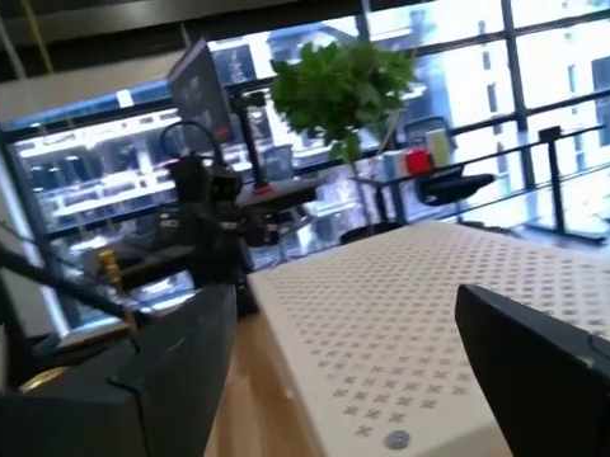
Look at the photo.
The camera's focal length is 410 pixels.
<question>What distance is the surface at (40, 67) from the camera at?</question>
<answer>311.4 centimetres, roughly.</answer>
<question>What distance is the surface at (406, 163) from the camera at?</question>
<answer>264.1 centimetres, roughly.</answer>
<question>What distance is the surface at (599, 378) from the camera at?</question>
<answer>6.0 centimetres, roughly.</answer>
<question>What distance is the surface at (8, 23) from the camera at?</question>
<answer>297.2 centimetres, roughly.</answer>
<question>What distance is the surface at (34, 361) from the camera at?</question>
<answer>70.0 centimetres, roughly.</answer>
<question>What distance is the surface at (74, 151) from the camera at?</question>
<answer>327.6 centimetres, roughly.</answer>
